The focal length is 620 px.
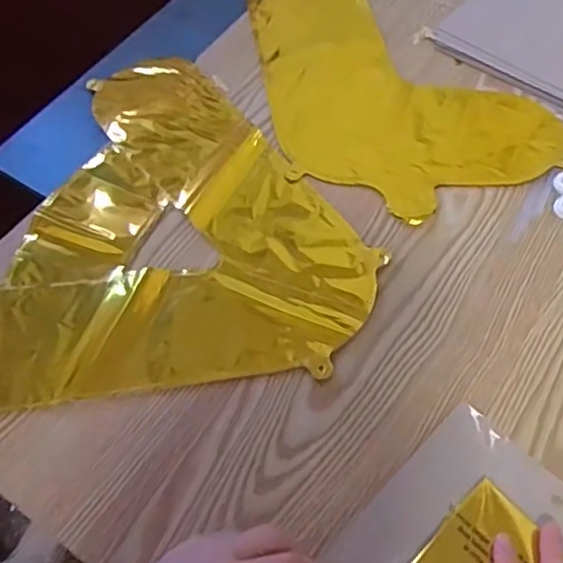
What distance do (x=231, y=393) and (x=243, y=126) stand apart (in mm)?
260

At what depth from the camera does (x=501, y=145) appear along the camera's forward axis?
0.54m

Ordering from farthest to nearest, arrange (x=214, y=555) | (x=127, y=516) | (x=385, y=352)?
(x=385, y=352) > (x=127, y=516) > (x=214, y=555)

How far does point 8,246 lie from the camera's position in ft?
1.75

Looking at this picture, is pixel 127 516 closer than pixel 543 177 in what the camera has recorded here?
Yes

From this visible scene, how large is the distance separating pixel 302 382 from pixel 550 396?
177 mm

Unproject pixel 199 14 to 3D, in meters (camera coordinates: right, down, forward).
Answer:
(-0.089, -0.295, 0.703)

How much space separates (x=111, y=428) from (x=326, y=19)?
461mm

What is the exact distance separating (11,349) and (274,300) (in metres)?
0.20

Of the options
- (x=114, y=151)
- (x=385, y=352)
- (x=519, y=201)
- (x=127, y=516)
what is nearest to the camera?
(x=127, y=516)

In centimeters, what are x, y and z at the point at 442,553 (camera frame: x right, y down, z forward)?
(10.0, 16.8, 37.6)

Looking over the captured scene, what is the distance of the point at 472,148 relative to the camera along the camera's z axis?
0.55 meters

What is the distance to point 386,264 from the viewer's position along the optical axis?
493 millimetres

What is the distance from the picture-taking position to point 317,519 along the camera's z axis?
399 mm

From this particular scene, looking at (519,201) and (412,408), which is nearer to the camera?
(412,408)

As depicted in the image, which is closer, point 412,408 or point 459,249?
point 412,408

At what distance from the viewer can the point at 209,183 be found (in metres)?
0.55

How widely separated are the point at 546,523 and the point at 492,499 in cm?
3.5

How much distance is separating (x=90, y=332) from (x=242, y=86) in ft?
0.95

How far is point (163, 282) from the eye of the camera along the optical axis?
49.9 cm

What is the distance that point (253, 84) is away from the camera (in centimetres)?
61.5

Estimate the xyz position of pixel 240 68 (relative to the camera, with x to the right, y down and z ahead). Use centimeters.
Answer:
(-3.9, -21.1, 62.7)

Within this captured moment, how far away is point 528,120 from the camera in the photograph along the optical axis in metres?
0.56
